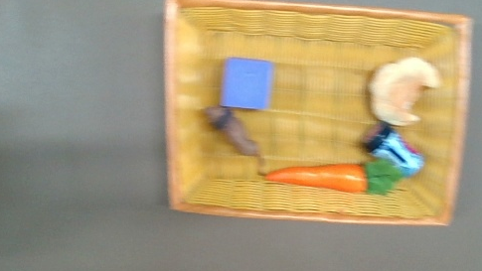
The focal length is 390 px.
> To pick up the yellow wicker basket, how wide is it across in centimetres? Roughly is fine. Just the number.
28
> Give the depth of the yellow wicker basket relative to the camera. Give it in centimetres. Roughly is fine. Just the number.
55
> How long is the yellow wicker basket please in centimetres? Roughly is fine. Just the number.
40
